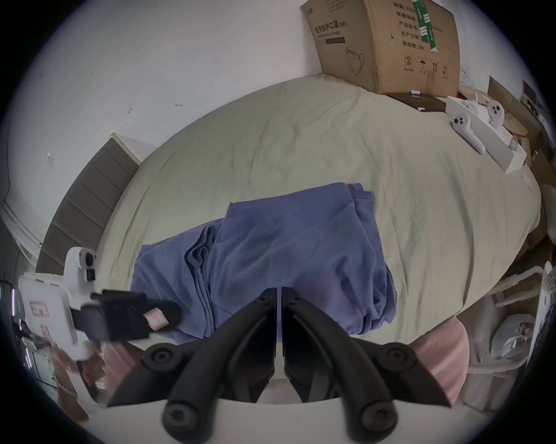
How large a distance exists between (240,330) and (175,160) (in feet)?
2.223

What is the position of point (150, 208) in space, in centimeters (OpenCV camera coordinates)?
(-39.3, -4.3, 40.6)

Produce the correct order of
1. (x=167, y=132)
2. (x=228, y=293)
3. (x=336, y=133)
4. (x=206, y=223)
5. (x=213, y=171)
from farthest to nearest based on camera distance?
(x=167, y=132) > (x=213, y=171) > (x=336, y=133) > (x=206, y=223) > (x=228, y=293)

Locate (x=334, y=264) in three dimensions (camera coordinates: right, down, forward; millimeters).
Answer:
(57, 43, 156)

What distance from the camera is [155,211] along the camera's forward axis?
0.379 meters

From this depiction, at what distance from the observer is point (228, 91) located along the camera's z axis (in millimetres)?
772

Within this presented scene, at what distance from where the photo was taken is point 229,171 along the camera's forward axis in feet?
1.111

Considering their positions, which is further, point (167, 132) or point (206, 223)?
point (167, 132)

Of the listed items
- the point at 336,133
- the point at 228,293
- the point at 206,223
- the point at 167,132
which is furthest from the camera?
the point at 167,132

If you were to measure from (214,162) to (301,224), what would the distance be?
0.308 metres

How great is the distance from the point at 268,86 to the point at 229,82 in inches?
9.46

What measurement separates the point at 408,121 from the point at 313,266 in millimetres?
413

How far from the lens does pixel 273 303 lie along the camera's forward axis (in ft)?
0.288

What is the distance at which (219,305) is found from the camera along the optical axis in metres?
0.182

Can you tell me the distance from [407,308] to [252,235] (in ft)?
0.686

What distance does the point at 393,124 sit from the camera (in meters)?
0.271

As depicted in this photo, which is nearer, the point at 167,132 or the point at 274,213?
the point at 274,213

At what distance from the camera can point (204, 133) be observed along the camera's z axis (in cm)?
58.3

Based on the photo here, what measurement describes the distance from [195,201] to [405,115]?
0.560 meters

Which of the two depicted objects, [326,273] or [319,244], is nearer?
[326,273]

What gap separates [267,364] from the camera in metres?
0.071

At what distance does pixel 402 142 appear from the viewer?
0.236 m

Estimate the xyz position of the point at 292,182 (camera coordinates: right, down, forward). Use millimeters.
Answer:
(24, -65, 262)
